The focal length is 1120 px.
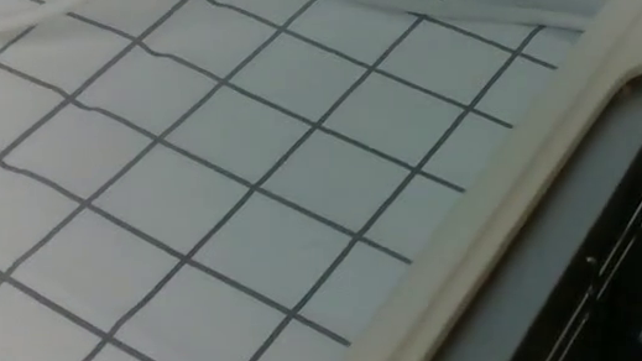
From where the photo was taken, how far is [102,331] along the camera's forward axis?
0.413 m

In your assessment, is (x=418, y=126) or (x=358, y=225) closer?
(x=358, y=225)

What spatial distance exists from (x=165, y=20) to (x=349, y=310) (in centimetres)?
19.6

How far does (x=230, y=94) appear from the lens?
49.7 centimetres

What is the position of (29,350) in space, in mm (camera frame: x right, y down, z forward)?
(-102, 60, 411)

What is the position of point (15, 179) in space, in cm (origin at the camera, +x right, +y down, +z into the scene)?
(-12.2, 0.0, 47.2)

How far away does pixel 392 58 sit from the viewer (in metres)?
0.502

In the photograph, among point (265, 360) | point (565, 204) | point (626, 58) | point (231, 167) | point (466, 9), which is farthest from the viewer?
point (466, 9)

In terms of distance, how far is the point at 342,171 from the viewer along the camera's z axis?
456mm

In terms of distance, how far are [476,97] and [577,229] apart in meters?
0.268

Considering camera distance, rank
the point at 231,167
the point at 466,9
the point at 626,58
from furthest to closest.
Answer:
the point at 466,9 → the point at 231,167 → the point at 626,58

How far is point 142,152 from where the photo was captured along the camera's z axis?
47.5 centimetres

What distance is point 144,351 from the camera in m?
0.405

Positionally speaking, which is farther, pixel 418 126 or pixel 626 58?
pixel 418 126

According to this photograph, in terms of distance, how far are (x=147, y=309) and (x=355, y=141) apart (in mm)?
111

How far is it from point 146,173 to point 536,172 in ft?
0.880

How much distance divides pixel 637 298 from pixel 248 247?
216 millimetres

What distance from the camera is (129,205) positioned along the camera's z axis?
0.455 meters

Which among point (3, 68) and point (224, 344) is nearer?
point (224, 344)

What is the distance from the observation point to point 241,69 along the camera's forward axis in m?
0.507

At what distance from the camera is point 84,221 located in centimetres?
45.2

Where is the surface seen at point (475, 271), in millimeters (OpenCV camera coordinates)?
(28, 17, 205)

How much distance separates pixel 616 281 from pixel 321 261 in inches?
8.09
